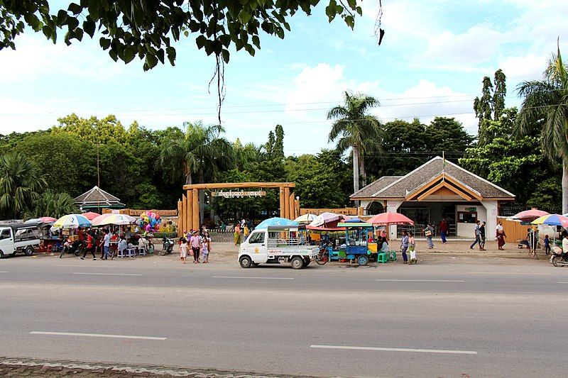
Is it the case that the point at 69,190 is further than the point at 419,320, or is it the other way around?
the point at 69,190

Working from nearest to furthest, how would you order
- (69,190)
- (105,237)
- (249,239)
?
(249,239)
(105,237)
(69,190)

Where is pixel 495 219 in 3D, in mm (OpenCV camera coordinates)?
(14118, 2034, 32844)

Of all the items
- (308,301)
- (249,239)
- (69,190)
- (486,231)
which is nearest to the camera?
(308,301)

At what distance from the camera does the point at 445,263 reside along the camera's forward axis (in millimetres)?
22562

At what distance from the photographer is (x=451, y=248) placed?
2856 centimetres

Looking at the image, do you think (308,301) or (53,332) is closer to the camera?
(53,332)

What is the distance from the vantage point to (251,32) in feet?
18.7

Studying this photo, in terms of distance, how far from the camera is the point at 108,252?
2586 cm

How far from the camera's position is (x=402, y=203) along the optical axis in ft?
121

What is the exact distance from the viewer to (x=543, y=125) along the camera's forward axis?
93.8 ft

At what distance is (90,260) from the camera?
24906 mm

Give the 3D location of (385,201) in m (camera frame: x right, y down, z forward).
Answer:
(7.08, 0.84, 34.50)

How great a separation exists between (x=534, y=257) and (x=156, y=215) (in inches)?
1050

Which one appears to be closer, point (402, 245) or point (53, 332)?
point (53, 332)

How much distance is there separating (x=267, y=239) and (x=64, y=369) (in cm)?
1385

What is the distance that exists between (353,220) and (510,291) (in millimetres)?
10897

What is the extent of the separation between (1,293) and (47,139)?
119 feet

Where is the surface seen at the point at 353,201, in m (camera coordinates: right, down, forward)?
(7.34, 1.34, 51.72)

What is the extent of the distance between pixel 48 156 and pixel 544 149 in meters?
41.2

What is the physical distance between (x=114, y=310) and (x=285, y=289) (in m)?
4.99

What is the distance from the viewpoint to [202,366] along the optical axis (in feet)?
24.7

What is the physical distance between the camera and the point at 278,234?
844 inches
